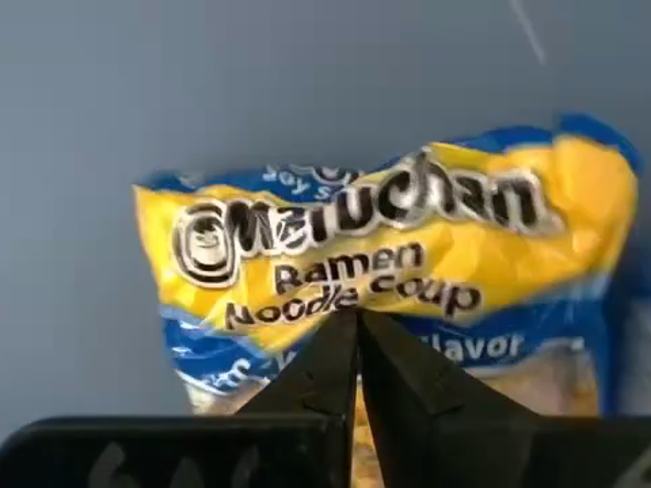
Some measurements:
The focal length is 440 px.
How far does the blue-yellow Maruchan packet near <381, 258> lie from the point of view of this shot?
About 0.098 m from the camera.
whats closer to the camera the surface at <255, 278> or the surface at <6, 403>
The surface at <255, 278> is closer.
Using depth, how far is the blue-yellow Maruchan packet near <381, 258> from the surface at <217, 266>?
Estimated: 0.039 m.
distance camera the surface at <445, 307>
0.099 m or so.
Farther one, the surface at <273, 426> or the surface at <217, 266>?
The surface at <217, 266>, it's more distant.
